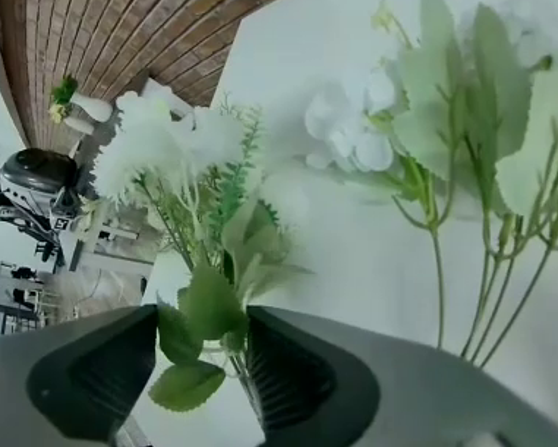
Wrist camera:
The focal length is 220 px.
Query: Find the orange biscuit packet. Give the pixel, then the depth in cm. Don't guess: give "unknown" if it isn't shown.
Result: unknown
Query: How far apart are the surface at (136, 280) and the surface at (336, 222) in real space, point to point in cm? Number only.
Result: 209.9
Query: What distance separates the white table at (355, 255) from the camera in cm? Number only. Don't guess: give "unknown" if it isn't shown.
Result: 14.8
